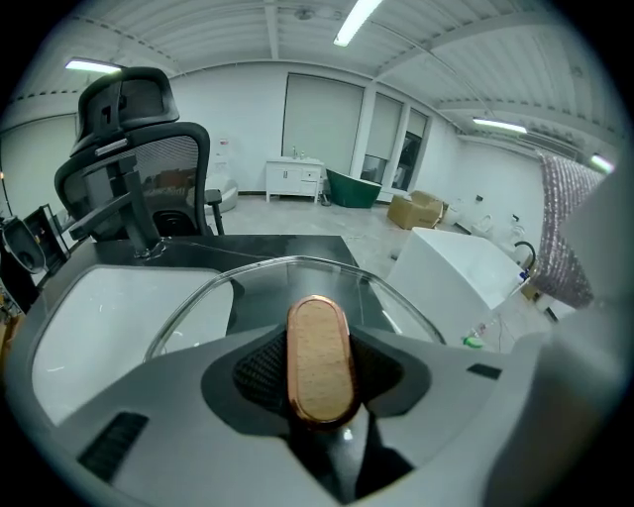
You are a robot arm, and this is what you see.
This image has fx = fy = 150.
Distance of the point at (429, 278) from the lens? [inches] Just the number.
31.8
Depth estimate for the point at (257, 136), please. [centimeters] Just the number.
234.7
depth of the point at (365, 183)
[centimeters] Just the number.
261.2
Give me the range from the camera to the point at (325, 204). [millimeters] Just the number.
2841
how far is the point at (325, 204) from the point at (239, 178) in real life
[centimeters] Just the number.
186.7
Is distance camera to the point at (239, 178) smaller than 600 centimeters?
Yep.
